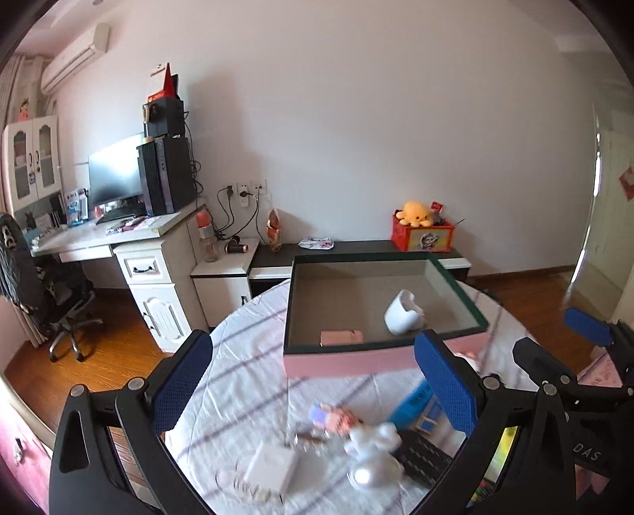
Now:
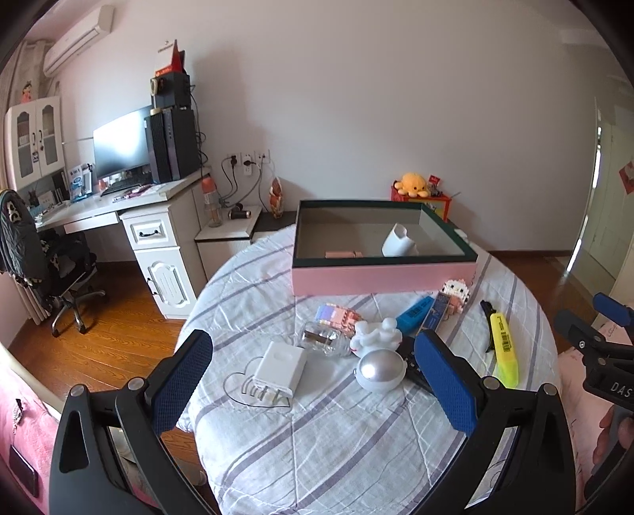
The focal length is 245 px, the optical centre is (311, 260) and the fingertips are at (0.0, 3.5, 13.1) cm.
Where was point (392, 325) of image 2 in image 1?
[390, 432]
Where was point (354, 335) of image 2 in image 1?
[349, 440]
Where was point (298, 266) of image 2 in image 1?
[291, 352]
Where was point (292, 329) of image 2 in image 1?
[284, 421]
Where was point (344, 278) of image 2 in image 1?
[342, 363]
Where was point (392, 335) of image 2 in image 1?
[389, 444]
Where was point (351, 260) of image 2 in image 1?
[349, 347]
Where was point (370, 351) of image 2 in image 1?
[365, 458]
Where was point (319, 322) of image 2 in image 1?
[312, 423]
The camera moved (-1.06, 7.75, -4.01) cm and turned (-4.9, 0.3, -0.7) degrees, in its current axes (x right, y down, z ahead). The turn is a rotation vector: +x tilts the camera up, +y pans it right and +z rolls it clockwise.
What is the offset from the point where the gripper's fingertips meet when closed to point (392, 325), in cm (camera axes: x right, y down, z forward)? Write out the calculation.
Same point in image 1: (390, 432)
Lens distortion: too large to triangulate
Depth ≈ 22.4 cm
Right of the camera ≈ 8.0 cm
Down from the camera ≈ 6.3 cm
Offset = (right, down, depth) - fingertips = (8.0, 6.3, 22.4) - (0.0, 3.5, 13.1) = (8.0, 2.8, 9.3) cm
Would the fingertips close on that exact spot? no
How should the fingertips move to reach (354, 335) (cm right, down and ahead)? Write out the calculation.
Same point in image 1: (349, 440)
Lens distortion: too large to triangulate
Depth ≈ 23.8 cm
Right of the camera ≈ 4.4 cm
Down from the camera ≈ 7.6 cm
Offset = (right, down, depth) - fingertips = (4.4, 7.6, 23.8) - (0.0, 3.5, 13.1) = (4.4, 4.1, 10.7) cm
Would the fingertips close on that exact spot? no
